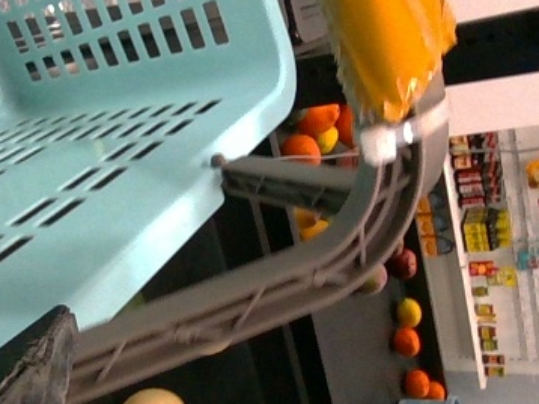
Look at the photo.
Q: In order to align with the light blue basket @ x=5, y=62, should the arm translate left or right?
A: left
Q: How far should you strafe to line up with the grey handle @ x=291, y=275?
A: left by 0.001 m
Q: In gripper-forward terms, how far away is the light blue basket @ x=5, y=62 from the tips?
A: 0.306 m
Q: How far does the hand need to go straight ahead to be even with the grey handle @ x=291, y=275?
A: 0.040 m
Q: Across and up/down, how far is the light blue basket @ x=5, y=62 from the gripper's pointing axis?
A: left by 0.174 m, down by 0.046 m
